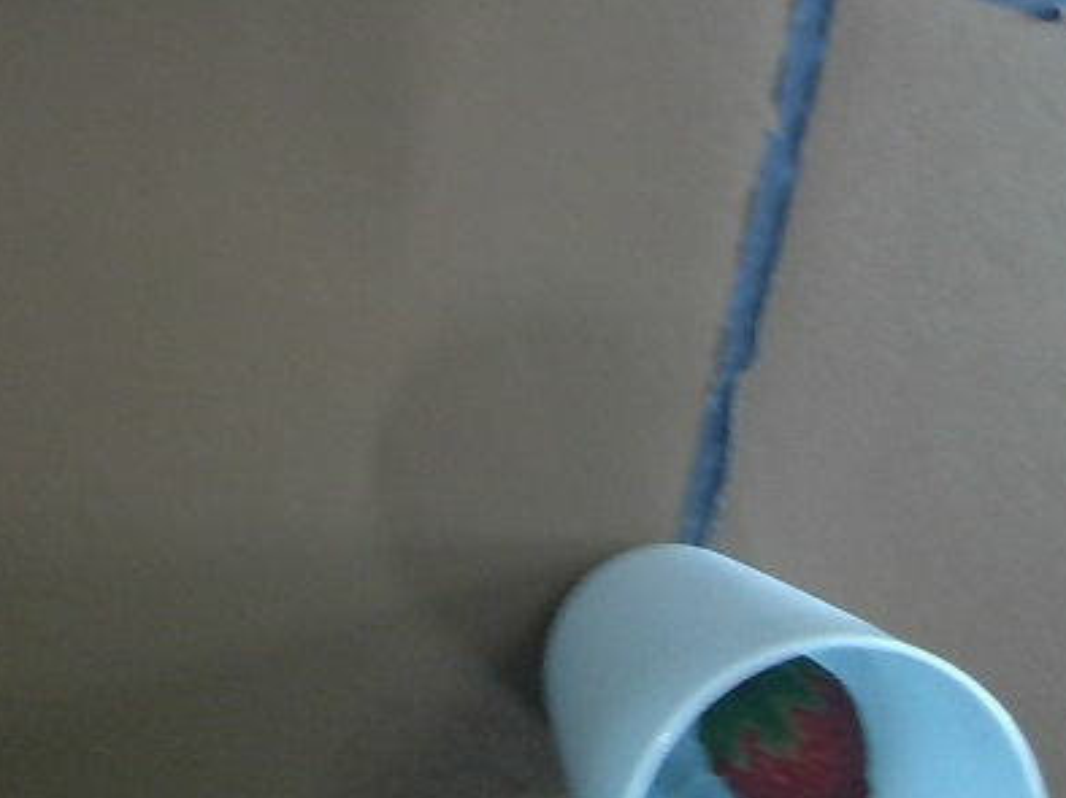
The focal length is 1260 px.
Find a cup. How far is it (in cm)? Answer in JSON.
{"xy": [623, 693], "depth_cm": 21.6}
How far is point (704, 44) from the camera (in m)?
0.281
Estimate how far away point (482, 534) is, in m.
0.280
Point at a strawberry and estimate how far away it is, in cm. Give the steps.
Pixel: (785, 742)
Edges: (729, 787), (860, 731)
Size in the image = √((860 − 729)² + (787 − 731)²) = 142 px
Real size ≈ 3.0 cm
Distance = focal length × real size / size in the image = 1260 × 3.0 / 142 = 26.6 cm
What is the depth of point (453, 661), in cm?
28.0
